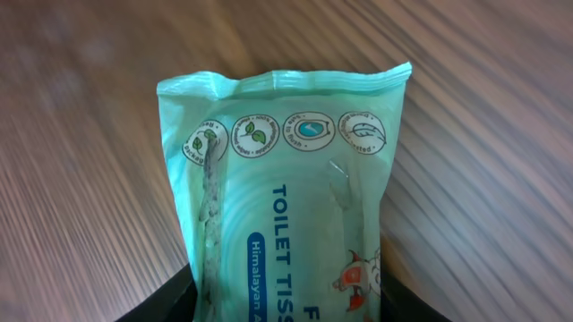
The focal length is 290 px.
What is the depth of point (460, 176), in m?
0.098
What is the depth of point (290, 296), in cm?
6.8
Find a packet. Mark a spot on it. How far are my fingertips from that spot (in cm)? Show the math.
Where the fingertips would meet: pixel (283, 266), depth ≈ 9.5 cm
Packet: pixel (279, 137), depth ≈ 8.0 cm
Forward = object depth - fingertip depth = 8.0 - 9.5 = -1.5 cm
Right of the fingertips ≈ -0.1 cm
Down from the fingertips ≈ -4.1 cm
Total distance = √(forward² + right² + down²) = √((-1.5)² + (-0.1)² + (-4.1)²) = 4.4 cm
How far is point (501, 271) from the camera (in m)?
0.093
